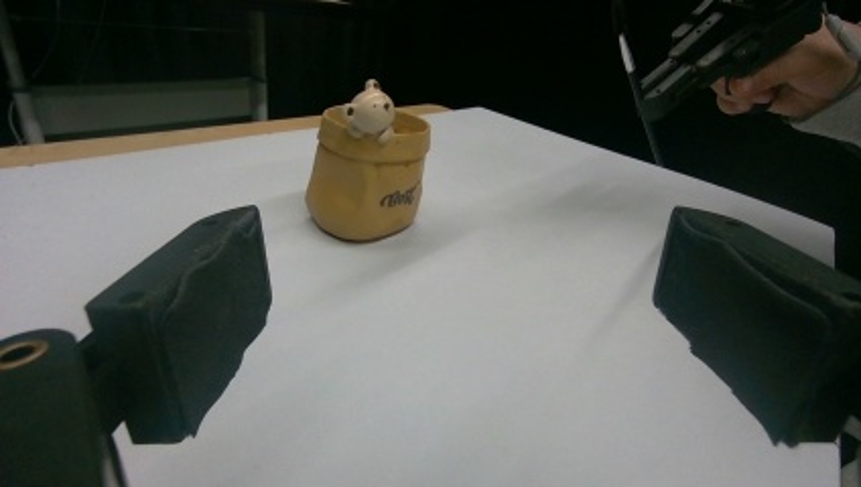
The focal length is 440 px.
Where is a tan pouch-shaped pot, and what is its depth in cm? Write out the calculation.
Position in the image: (364, 187)
Edge pixels: (355, 240), (383, 93)
Size in pixels = √((383 − 355)² + (240 − 93)²) = 150 px
True size ≈ 10.0 cm
Distance from the camera = focal length × true size ÷ size in pixels = 440 × 10.0 ÷ 150 = 29.3 cm
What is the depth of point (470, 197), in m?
0.41
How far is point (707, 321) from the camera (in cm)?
7.8
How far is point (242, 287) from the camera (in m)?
0.08
